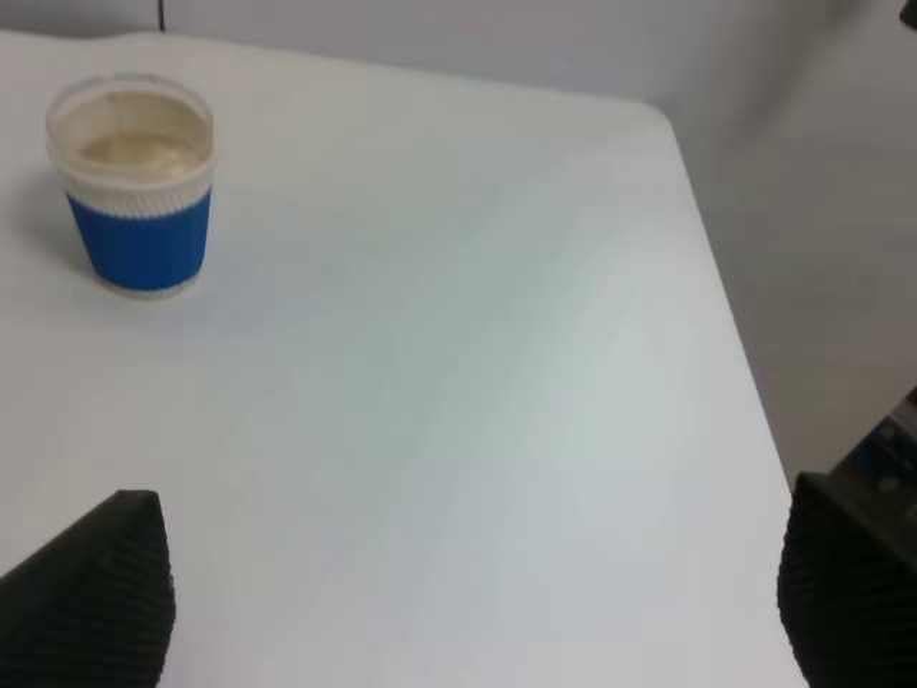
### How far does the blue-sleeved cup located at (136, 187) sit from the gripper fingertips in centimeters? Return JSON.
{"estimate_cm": 25}

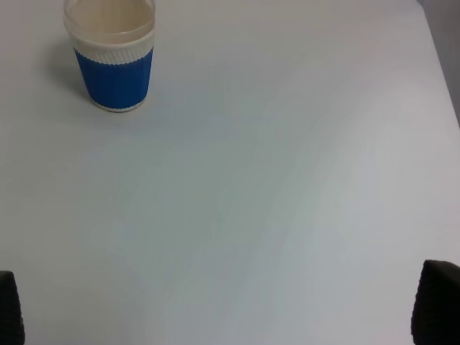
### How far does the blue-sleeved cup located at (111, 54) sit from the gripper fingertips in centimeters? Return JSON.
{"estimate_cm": 24}

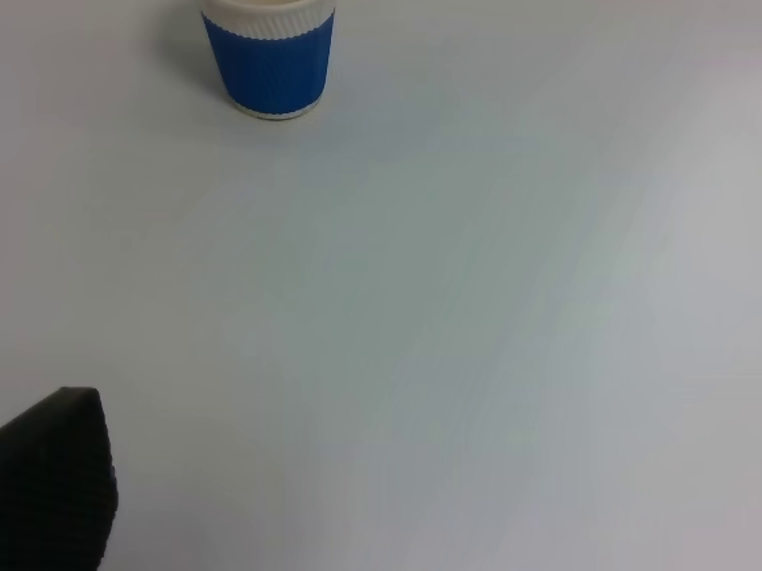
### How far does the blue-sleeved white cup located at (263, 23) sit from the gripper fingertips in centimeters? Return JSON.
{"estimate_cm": 24}

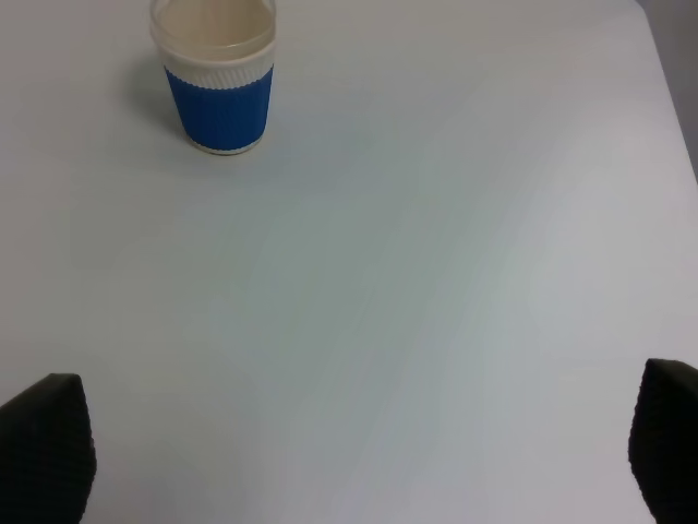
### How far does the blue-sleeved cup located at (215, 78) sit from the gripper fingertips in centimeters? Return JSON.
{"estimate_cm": 24}

